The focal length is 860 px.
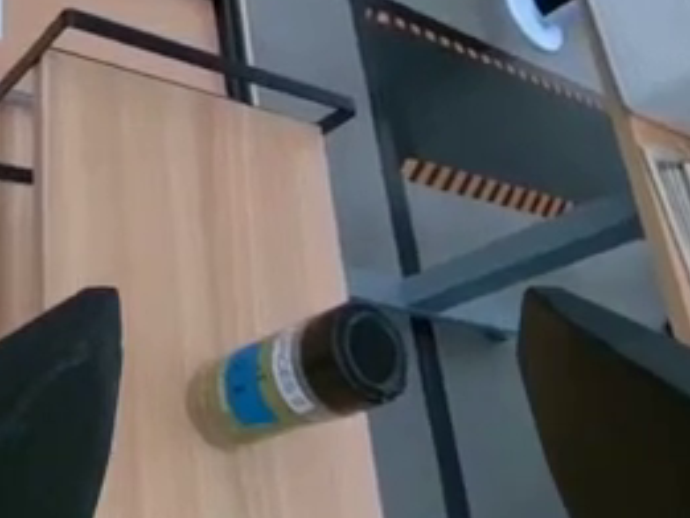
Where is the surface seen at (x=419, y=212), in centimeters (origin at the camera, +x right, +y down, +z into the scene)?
(17.0, -11.5, 208.7)

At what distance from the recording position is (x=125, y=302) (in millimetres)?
411

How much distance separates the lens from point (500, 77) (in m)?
2.612

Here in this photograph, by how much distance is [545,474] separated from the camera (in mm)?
2102

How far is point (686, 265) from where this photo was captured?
1.117 metres

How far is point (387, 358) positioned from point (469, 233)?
73.19 inches

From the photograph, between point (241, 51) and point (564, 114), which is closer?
point (241, 51)

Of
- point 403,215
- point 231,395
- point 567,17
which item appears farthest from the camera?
point 567,17

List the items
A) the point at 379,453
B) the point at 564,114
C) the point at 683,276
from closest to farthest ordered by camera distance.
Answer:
the point at 683,276 → the point at 379,453 → the point at 564,114

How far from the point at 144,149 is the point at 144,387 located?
12.7 cm

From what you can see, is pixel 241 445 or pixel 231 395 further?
pixel 241 445

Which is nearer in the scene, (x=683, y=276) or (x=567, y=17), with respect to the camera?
(x=683, y=276)

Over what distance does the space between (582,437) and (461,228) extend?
2.114 meters

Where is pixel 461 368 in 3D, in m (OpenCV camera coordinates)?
(0.253, 0.241, 2.003)

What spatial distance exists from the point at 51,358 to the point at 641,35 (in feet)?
3.903

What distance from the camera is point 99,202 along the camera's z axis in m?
0.417

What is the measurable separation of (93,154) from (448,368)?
1.606 meters

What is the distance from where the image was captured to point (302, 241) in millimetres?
510

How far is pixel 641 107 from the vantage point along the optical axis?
1170 millimetres

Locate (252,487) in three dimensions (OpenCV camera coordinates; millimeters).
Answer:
(-47, 111, 430)

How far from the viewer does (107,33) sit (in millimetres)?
412

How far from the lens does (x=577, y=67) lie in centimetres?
302.2

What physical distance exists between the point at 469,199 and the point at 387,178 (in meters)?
0.314
